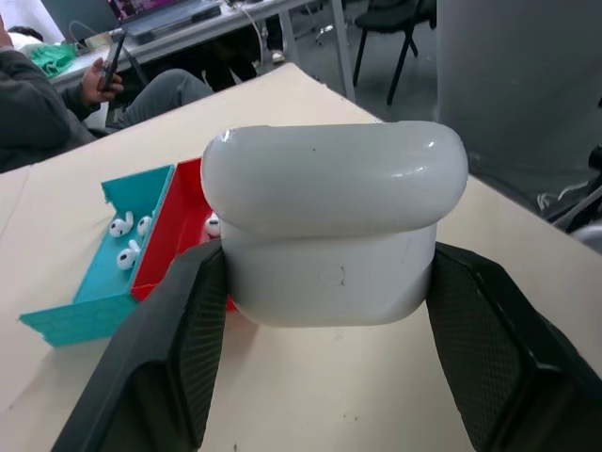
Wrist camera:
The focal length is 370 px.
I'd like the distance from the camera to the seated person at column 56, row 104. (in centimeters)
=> Around 84.5 centimeters.
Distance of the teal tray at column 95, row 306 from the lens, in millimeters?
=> Around 227 millimeters.
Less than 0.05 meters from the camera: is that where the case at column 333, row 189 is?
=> No.
